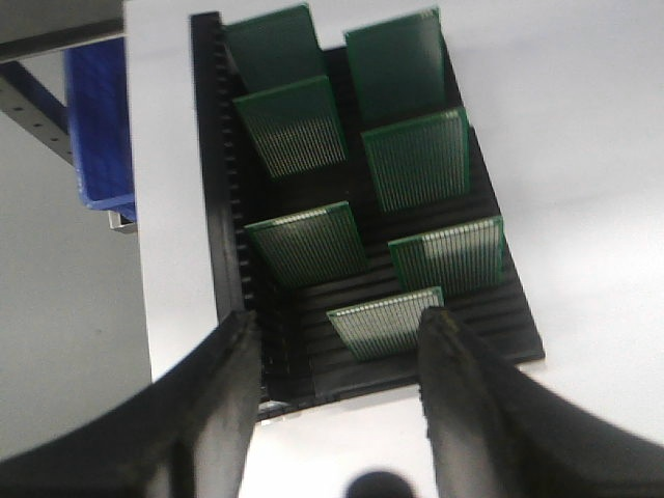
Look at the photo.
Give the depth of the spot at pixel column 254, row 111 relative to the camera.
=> 319 millimetres.
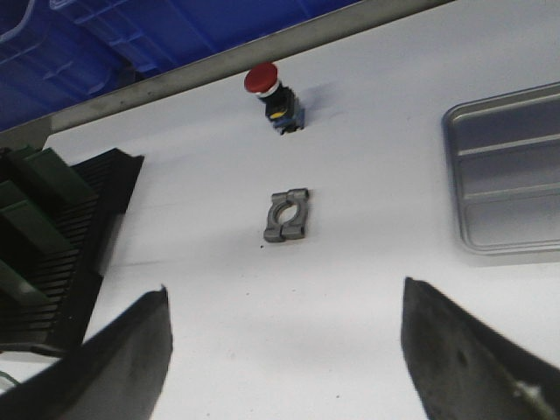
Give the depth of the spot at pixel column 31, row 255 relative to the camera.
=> 556 millimetres.
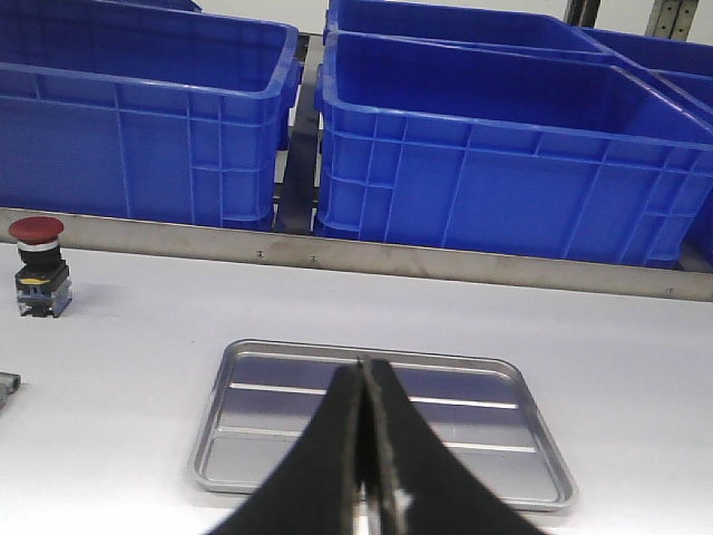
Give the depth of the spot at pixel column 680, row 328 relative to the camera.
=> 564 millimetres.
